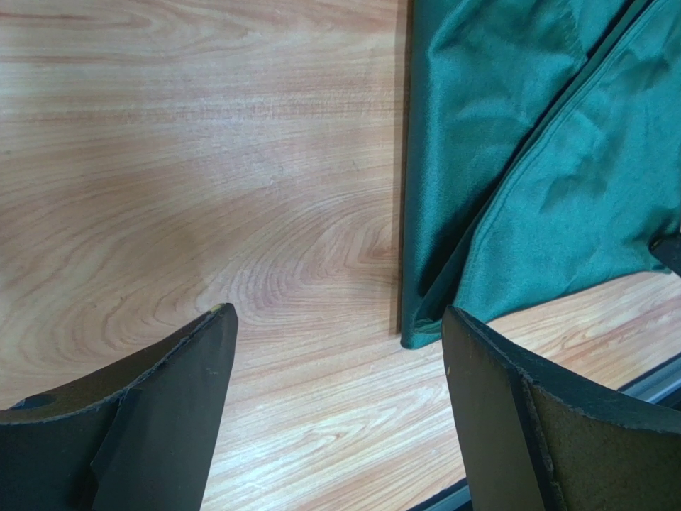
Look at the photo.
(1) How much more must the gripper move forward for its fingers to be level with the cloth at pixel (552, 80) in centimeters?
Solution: The gripper's remaining advance to be level with the cloth is 12.6 cm.
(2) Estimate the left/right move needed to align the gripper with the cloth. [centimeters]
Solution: The side-to-side move that centers the gripper on the cloth is 10.1 cm to the right.
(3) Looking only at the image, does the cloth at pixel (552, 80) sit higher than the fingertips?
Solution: Yes.
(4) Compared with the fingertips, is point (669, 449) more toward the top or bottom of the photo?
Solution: Point (669, 449) is closer to the bottom edge than the fingertips.
